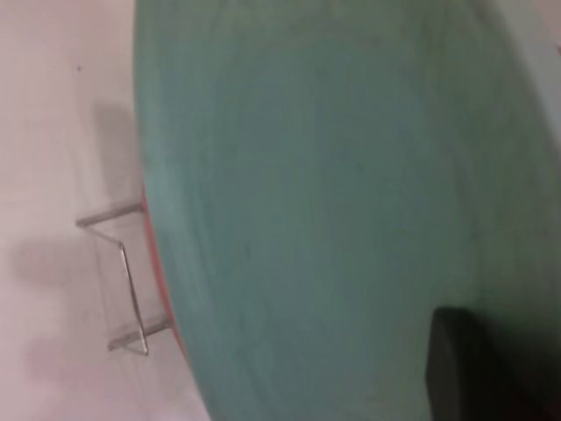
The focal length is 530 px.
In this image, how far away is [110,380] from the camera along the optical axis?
368 millimetres

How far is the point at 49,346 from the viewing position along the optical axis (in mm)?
351

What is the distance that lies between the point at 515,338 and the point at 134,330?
31.1 cm

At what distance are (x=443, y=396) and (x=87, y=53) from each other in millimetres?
339

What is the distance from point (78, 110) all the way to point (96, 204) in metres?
0.065

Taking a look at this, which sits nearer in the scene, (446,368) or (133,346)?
(446,368)

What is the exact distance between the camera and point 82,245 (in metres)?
0.362

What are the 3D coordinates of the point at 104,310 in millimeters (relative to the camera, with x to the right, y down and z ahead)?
(-117, 66, 367)

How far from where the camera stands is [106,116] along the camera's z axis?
37.3 centimetres

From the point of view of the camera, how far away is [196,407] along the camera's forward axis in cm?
39.4

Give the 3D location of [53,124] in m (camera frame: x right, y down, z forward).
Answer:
(-0.148, -0.060, 0.357)

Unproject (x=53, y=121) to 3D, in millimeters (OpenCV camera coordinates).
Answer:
(-148, -62, 357)

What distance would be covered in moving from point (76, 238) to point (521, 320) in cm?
31.3

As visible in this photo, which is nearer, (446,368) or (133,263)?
(446,368)

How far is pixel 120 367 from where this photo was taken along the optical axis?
0.371 m

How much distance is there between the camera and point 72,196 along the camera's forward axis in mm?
361

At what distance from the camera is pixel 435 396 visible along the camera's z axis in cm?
12.1

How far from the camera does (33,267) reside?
0.348m

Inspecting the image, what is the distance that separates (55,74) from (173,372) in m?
0.222

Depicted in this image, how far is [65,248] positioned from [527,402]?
32.5 cm

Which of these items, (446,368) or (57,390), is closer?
(446,368)
